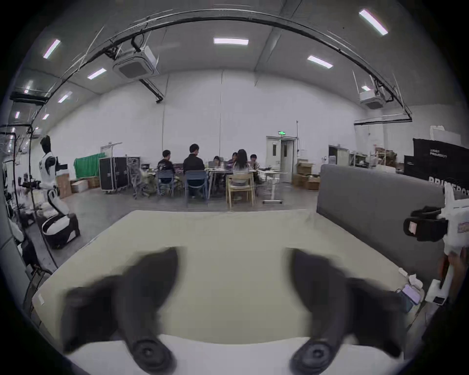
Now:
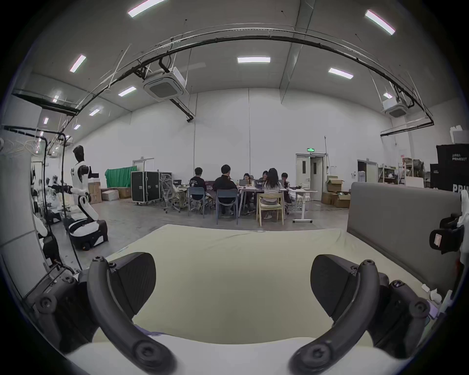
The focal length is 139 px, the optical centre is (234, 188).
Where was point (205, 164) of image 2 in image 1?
[173, 145]
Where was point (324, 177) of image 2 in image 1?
[294, 160]
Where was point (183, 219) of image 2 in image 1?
[152, 204]
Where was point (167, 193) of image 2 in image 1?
[135, 179]
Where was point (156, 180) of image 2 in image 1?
[124, 165]
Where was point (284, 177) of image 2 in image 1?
[253, 158]
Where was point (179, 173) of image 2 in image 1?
[147, 156]
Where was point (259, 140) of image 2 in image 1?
[230, 121]
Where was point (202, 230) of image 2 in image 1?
[169, 214]
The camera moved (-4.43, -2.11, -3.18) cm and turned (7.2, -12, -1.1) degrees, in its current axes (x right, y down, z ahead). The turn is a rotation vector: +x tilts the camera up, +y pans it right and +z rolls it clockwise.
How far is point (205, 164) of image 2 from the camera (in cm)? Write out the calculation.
Match in image 1: (173, 145)
Lens distortion: too large to triangulate
Estimated depth ≈ 616.9 cm
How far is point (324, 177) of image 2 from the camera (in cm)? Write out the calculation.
Match in image 1: (294, 160)
Lens distortion: too large to triangulate
Estimated depth ≈ 564.3 cm
